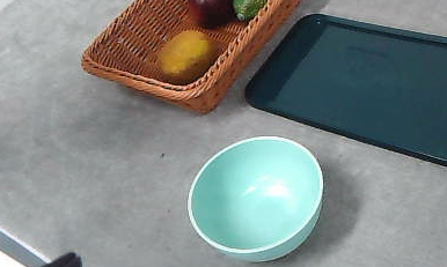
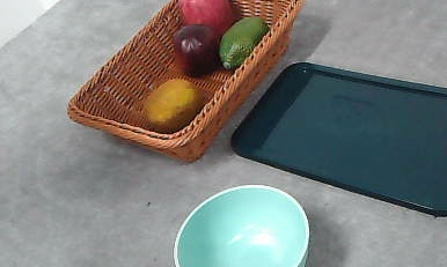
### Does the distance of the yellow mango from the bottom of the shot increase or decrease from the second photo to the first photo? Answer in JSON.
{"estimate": "increase"}

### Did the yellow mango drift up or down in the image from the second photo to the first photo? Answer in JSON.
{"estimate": "up"}

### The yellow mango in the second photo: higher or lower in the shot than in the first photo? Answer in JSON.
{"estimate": "lower"}

